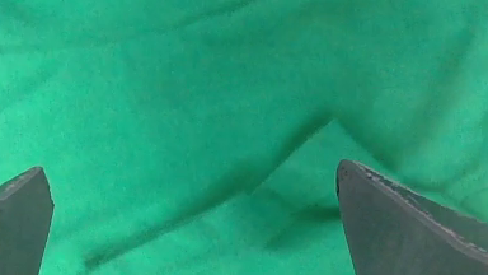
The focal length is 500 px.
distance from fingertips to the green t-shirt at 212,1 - 5 inches
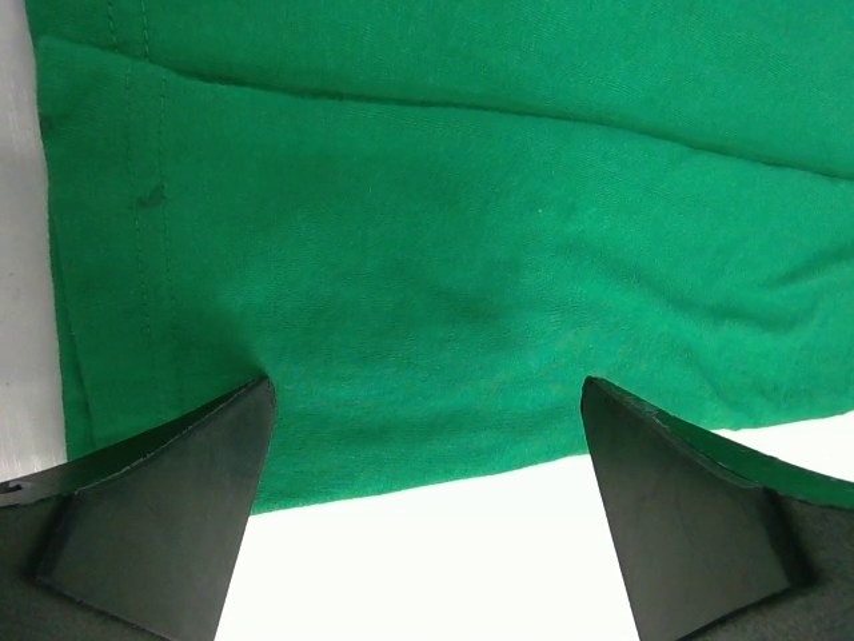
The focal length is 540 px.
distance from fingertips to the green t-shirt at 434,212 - 2 inches
